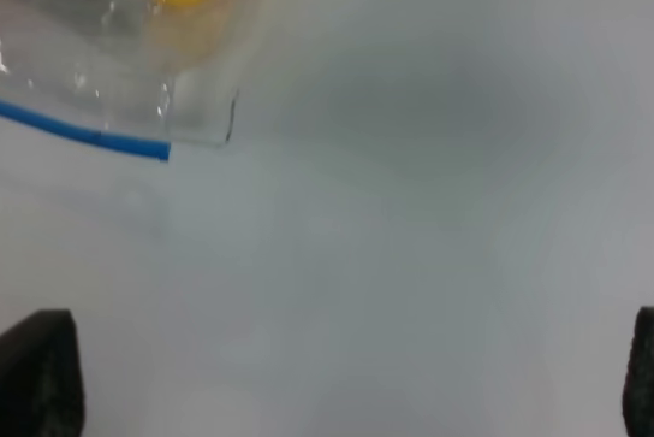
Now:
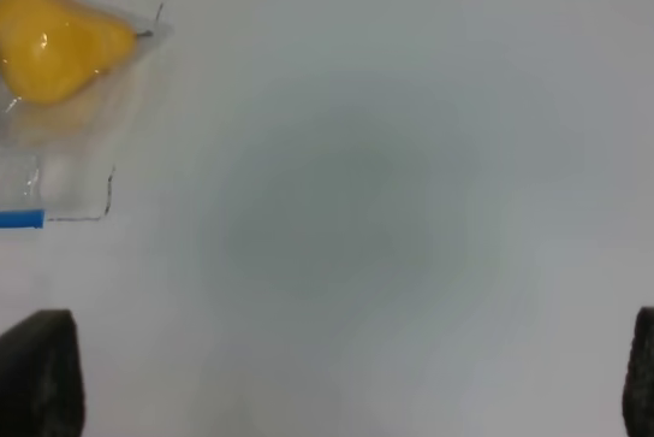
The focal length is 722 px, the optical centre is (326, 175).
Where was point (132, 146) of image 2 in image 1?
[261, 68]
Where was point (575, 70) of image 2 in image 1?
out of view
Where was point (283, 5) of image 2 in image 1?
out of view
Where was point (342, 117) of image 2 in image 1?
[489, 63]
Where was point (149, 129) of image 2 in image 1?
[279, 50]
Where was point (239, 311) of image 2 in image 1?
[355, 270]
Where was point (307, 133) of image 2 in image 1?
[448, 77]
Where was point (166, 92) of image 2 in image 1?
[300, 8]
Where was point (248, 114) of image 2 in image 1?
[385, 47]
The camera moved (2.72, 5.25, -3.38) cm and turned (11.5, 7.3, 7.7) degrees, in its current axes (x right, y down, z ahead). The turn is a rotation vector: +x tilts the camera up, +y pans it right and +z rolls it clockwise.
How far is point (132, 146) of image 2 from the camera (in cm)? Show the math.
Match in image 1: (261, 68)
Lens distortion: small
Without the rotation = (261, 68) rotated by (-11.5, -7.3, -7.7) degrees = (163, 229)
Parallax in y = 229 − 146 = 83 px
Pixels from centre = 229 − 175 = 54 px
Depth = (focal length × move down − pixels from centre × move ahead) ÷ parallax = (722 × 5.25 − 54 × (-3.38)) ÷ 83 = (3790.5 − (-182.52)) ÷ 83 = 3973.02 ÷ 83 = 47.9 cm
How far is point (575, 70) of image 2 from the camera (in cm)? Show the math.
Match in image 1: out of view, so can't triangulate
Depth by eye ≈ 51.4 cm
